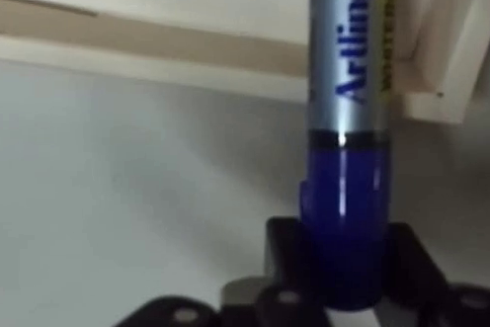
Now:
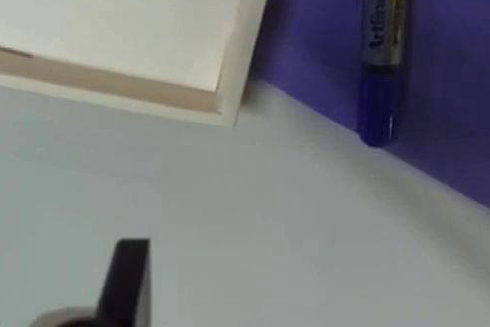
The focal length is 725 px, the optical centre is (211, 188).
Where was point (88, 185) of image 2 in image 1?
[190, 222]
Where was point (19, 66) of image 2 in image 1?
[75, 30]
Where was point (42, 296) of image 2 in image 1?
out of view
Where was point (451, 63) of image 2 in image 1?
out of view
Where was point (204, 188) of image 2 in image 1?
hidden
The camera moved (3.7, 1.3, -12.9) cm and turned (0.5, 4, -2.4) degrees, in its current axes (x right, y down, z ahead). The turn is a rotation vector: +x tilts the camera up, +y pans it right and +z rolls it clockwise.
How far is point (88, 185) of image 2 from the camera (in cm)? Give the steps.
Same point in image 1: (190, 222)
Lens distortion: small
Without the rotation = (190, 222) rotated by (-0.5, -4, 2.4) degrees = (138, 227)
Parallax in x = 138 - 88 = 50 px
Pixels from centre = 138 - 211 = -73 px
Depth = (focal length · move right - pixels from centre · move ahead) / parallax = (725 · 3.7 - (-73) · (-12.9)) / 50 = (2682.5 - 941.7) / 50 = 1740.8 / 50 = 34.8 cm
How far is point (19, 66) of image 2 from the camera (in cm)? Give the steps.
Same point in image 1: (75, 30)
Lens distortion: small
Without the rotation = (75, 30) rotated by (-0.5, -4, 2.4) degrees = (29, 28)
Parallax in y = 28 - 66 = -38 px
Pixels from centre = 28 - 188 = -160 px
Depth = (focal length · move down - pixels from centre · move ahead) / parallax = (725 · 1.3 - (-160) · (-12.9)) / (-38) = (942.5 - 2064) / (-38) = -1121.5 / (-38) = 29.5 cm
